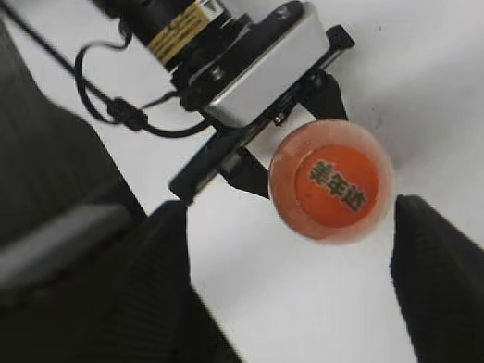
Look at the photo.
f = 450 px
I need the approach-axis distance from the fingertips to the cap seen at (x=333, y=178). (Unit: cm) Round it. Leave out the unit.
=> 4
State whether the cap seen at (x=333, y=178) appears left or right of the gripper.
=> right
